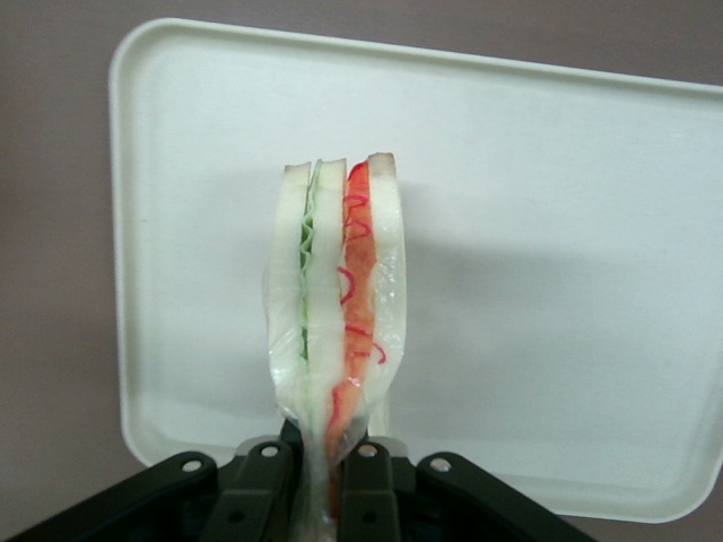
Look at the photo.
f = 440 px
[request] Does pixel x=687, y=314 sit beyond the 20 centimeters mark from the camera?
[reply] Yep.
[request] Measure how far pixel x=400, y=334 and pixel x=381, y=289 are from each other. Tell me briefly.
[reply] I'd say 1.7 centimeters.
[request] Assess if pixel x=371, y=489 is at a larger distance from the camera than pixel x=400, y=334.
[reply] Nope.
